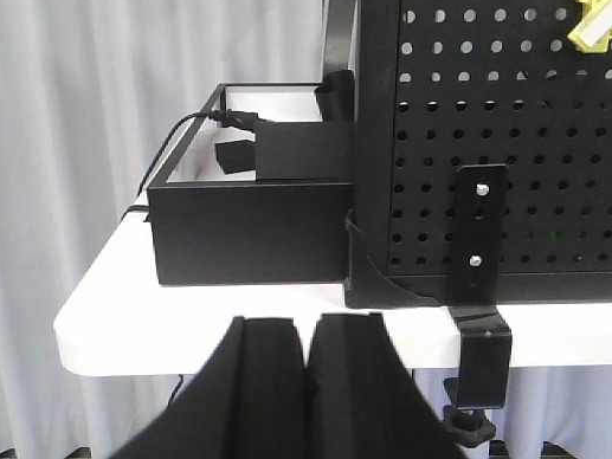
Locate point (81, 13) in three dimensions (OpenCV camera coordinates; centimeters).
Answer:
(-38.8, -37.4, 100.0)

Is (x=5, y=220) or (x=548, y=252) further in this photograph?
(x=5, y=220)

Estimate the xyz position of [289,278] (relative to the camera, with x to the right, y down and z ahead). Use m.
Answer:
(-0.011, 0.033, 0.397)

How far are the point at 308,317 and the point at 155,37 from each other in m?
0.808

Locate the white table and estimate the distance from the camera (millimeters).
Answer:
(203, 316), 369 millimeters

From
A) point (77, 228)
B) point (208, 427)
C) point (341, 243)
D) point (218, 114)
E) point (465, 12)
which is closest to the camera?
point (208, 427)

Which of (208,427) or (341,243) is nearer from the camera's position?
(208,427)

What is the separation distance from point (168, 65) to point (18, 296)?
1.839 ft

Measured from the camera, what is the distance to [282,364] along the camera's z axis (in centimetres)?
9.8

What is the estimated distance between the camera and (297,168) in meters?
0.377

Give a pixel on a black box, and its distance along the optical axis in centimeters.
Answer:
[251,214], 37.7 centimeters

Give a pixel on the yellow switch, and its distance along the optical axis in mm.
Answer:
(604, 10), 286 mm

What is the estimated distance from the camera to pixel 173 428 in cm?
7.7

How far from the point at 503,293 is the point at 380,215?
96 mm

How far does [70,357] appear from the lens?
1.150ft

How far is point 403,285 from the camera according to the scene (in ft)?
1.189

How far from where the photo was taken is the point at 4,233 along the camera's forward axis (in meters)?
1.134

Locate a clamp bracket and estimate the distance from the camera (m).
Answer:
(480,245), 0.349 m

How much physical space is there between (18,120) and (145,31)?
288 millimetres

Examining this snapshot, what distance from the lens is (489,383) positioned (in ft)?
1.155

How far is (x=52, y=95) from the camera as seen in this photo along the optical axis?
101.2 cm
